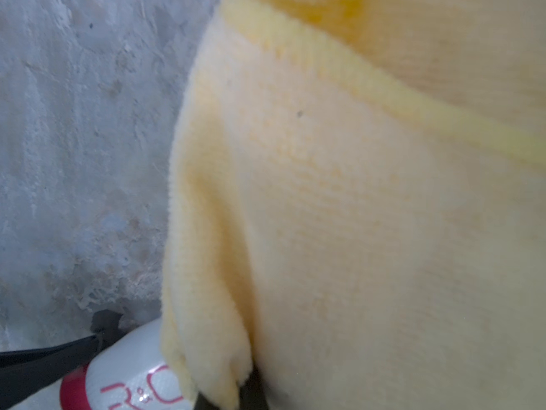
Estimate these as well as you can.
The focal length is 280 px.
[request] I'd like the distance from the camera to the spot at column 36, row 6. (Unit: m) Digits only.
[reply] 0.103
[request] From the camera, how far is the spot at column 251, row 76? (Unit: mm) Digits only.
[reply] 59
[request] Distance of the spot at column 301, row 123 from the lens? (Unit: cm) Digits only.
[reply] 5.9
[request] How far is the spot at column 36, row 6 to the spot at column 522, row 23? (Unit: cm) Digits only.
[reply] 15.7
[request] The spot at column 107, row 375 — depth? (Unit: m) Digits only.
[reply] 0.105
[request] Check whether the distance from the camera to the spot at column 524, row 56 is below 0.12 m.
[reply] Yes.
